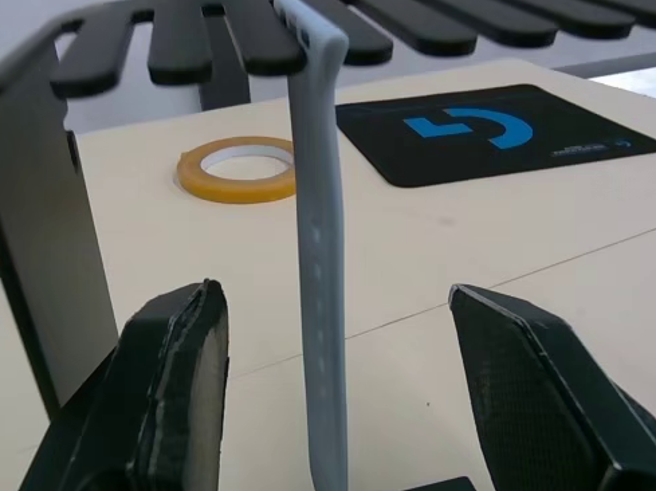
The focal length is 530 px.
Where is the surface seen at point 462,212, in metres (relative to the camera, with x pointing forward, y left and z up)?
(0.375, -0.093, 0.023)

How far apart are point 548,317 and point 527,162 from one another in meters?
0.394

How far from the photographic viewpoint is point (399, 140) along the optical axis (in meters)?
0.485

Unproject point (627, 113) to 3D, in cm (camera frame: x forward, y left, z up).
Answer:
(54.2, -29.6, 13.1)

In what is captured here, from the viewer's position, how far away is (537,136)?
489 millimetres

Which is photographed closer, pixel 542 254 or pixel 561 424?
pixel 561 424

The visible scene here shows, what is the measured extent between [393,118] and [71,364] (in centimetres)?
49.6

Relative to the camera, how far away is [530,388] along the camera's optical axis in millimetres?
68

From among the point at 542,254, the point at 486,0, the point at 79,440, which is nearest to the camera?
the point at 79,440

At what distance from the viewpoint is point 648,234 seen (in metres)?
0.344

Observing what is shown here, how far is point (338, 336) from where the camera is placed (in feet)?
0.331

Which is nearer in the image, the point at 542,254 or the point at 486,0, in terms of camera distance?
the point at 486,0

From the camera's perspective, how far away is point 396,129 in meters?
0.509

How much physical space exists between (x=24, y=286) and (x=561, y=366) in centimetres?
6.8

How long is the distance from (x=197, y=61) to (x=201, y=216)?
0.340m

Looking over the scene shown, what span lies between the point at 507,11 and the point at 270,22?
32 millimetres

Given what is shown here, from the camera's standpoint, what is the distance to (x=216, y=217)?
0.390 meters

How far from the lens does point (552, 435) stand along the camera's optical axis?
6.4 cm

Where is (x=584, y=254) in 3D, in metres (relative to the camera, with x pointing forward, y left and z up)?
(0.327, -0.154, -0.005)

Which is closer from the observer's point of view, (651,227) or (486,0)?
(486,0)

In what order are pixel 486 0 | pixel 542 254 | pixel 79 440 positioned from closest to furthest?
pixel 79 440, pixel 486 0, pixel 542 254

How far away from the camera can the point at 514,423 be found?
0.241 ft
